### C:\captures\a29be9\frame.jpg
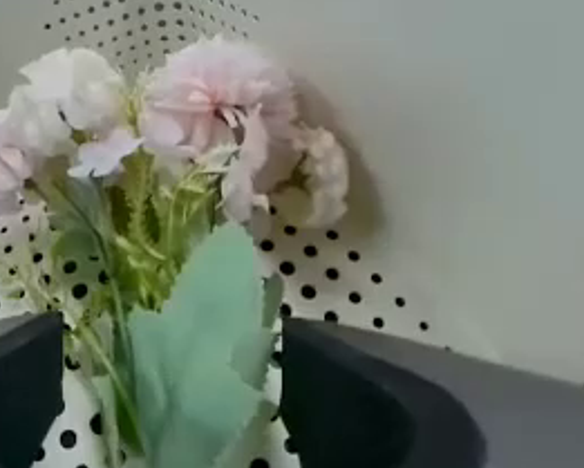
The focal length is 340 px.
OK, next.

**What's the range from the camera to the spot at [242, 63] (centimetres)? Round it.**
Roughly 12 centimeters from the viewpoint.

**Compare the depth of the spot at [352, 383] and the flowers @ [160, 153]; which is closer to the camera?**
the spot at [352, 383]

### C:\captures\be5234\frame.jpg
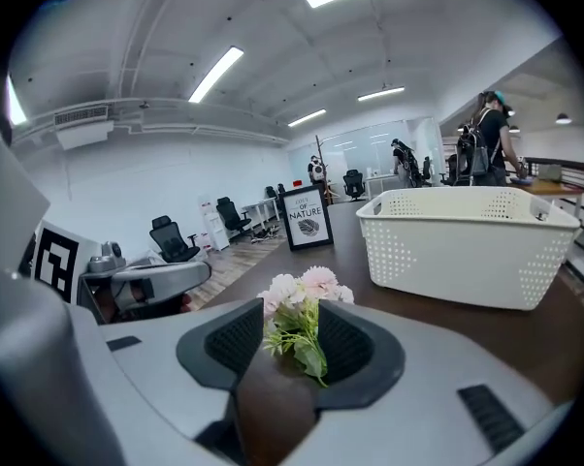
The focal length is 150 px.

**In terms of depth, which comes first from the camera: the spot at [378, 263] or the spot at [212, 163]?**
Pretty sure it's the spot at [378, 263].

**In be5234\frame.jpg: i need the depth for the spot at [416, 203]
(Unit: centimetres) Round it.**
About 32 centimeters from the camera.

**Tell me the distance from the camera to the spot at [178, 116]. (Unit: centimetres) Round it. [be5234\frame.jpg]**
Depth: 218 centimeters.

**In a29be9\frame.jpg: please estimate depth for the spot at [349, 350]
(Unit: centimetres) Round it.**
8 centimeters.

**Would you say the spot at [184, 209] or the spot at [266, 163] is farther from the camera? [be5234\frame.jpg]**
Farther: the spot at [266, 163]

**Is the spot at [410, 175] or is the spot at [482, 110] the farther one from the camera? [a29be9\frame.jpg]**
The spot at [410, 175], it's more distant.

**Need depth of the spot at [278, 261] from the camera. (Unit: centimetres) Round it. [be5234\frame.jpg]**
Somewhere near 46 centimeters.

